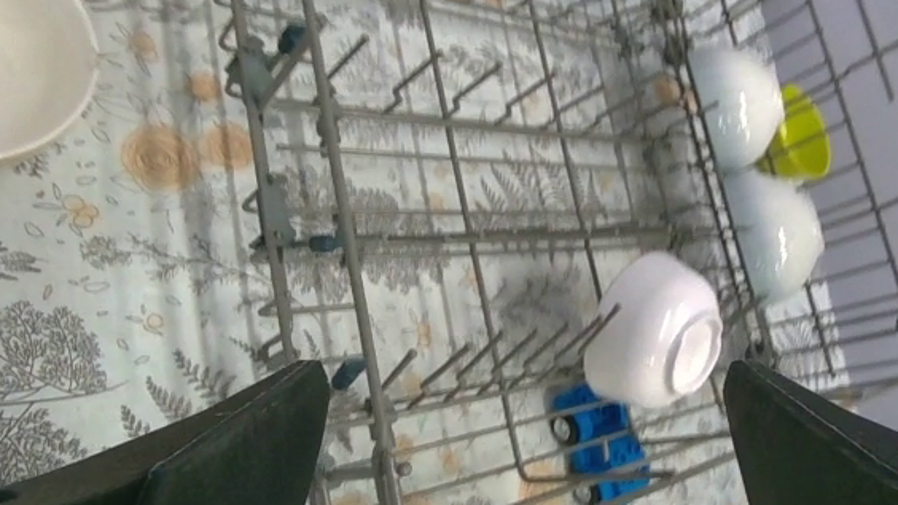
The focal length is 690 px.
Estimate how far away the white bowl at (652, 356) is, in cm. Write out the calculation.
True span ≈ 9.7 cm
Opposite edges: (636, 403), (680, 262)
Apparent span = sqrt((680 - 636)^2 + (403 - 262)^2) = 148 px
Distance from the camera = focal length * true span / apparent span = 690 * 9.7 / 148 = 45.2 cm
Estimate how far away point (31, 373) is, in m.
0.322
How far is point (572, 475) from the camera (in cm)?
51.3
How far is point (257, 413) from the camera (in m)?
0.110
